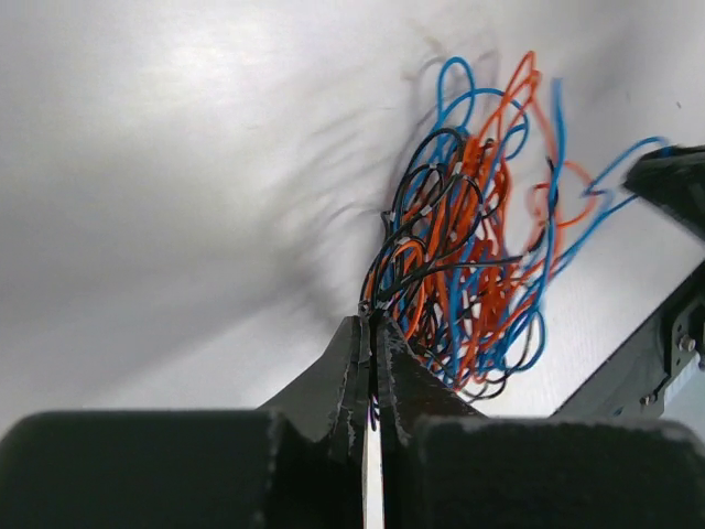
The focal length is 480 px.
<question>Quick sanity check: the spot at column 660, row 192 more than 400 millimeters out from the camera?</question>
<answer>no</answer>
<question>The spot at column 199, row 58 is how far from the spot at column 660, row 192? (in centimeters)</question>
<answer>I'd say 17.4 centimeters.</answer>
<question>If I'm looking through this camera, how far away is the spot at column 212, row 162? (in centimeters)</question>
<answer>14.6 centimeters or so.</answer>
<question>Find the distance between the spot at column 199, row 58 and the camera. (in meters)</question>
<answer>That's 0.136 meters.</answer>
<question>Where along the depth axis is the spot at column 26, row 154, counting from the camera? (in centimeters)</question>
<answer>12.3 centimeters from the camera.</answer>
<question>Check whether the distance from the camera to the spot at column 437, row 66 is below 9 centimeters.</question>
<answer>no</answer>
